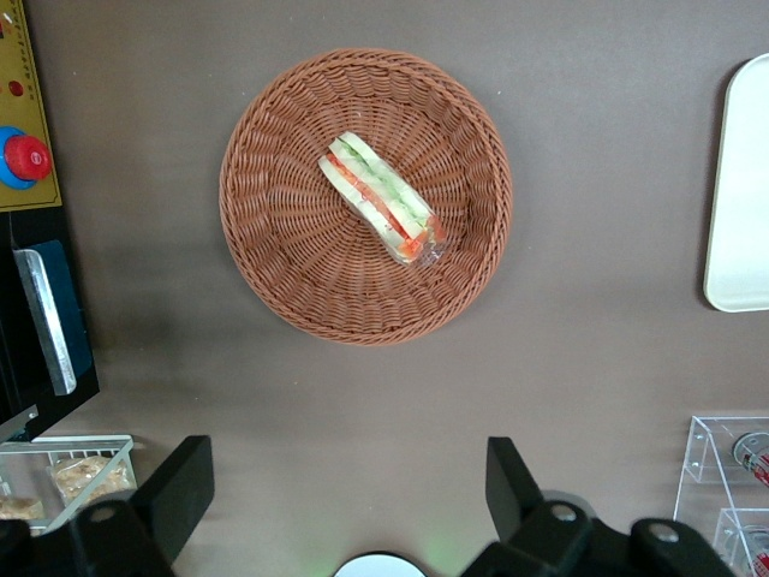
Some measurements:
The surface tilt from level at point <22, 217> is 81°.
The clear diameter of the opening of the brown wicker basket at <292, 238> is 0.28 meters.
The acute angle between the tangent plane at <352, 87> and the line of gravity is 30°.
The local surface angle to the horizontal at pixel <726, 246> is 2°.
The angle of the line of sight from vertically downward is 17°.
